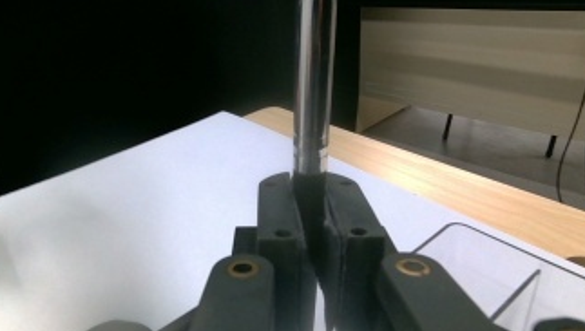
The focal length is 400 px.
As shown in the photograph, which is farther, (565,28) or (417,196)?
(565,28)

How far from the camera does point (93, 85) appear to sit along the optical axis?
2.894 ft

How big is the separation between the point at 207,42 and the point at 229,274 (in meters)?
1.092

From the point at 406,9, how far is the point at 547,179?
0.856 meters

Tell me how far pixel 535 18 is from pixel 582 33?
0.136 metres

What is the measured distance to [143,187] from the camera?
48.9 centimetres

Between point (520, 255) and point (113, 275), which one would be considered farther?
point (113, 275)

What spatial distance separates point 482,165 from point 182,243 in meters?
1.622

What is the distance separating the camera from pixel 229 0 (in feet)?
3.608

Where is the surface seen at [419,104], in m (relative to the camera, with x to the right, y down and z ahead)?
(0.540, -0.262, 1.731)

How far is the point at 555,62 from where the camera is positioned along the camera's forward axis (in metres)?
1.285

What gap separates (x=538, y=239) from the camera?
35.7 cm

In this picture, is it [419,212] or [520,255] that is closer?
[520,255]

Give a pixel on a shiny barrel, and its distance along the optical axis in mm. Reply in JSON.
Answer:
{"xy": [314, 75], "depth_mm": 88}

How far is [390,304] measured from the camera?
6.6cm

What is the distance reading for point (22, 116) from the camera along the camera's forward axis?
0.796 metres

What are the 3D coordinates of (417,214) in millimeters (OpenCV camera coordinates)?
(117, 47, 377)

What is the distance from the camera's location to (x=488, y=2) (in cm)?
98.2
